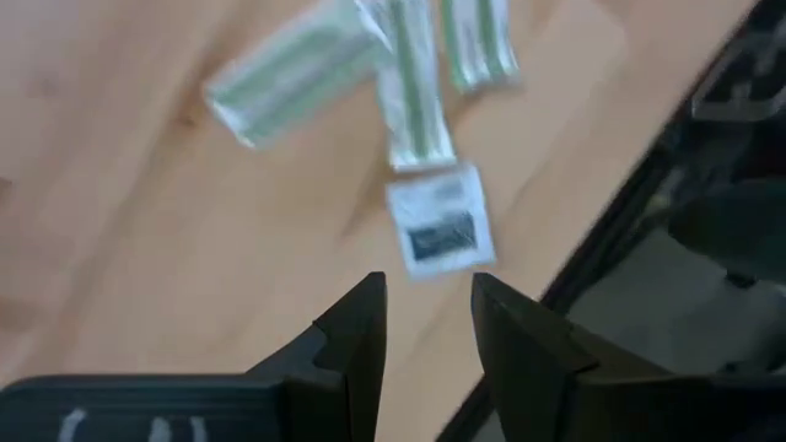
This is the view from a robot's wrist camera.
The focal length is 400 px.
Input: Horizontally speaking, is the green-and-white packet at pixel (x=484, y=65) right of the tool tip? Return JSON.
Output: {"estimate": true}
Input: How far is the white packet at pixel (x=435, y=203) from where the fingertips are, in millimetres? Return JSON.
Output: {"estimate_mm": 122}
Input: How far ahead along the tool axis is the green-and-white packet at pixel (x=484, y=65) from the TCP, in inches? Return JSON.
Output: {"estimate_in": 5}
